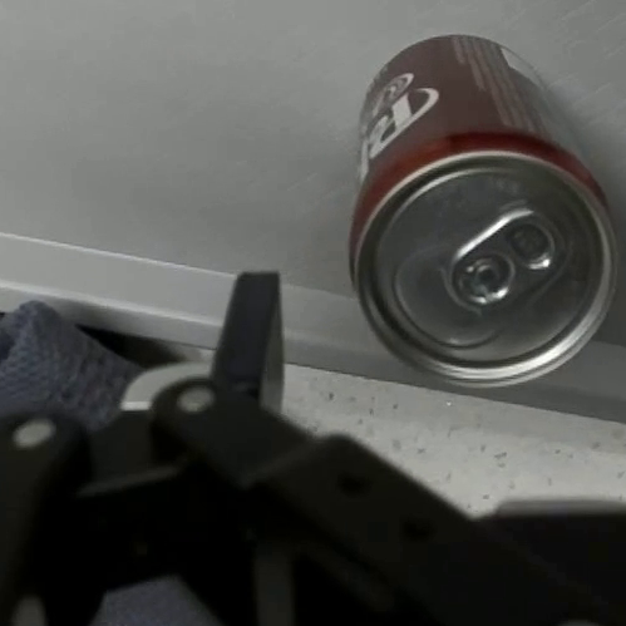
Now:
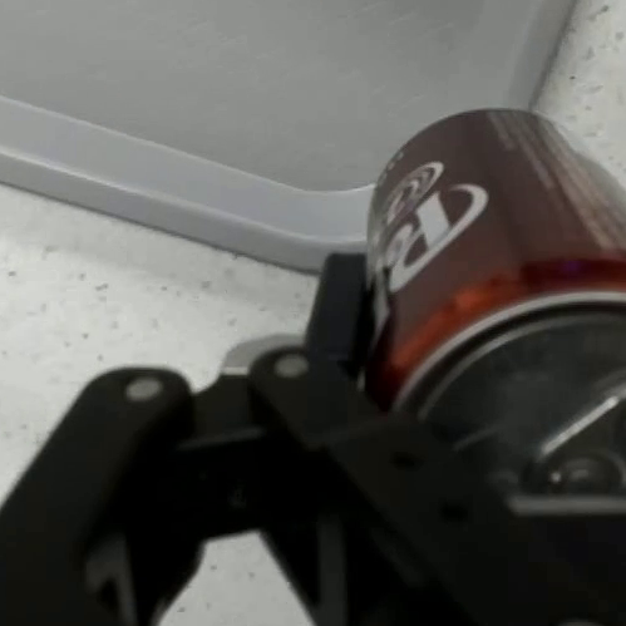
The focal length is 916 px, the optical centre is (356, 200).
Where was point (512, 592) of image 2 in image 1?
on the gripper
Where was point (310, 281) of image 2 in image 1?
out of view
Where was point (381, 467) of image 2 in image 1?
on the gripper
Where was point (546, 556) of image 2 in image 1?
on the gripper
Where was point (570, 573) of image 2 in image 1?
on the gripper
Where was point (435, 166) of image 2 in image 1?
out of view
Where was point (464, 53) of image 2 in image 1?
out of view
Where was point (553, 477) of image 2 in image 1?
out of view
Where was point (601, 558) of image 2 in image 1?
on the gripper
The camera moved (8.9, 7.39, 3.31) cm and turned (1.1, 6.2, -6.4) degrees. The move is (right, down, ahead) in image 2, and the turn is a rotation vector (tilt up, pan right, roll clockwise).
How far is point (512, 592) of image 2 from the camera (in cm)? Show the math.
Match in image 1: it moves with the camera, so can't triangulate
Estimated depth ~ 7.4 cm
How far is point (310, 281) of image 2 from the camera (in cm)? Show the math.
Match in image 1: out of view, so can't triangulate
Estimated depth ~ 30.3 cm
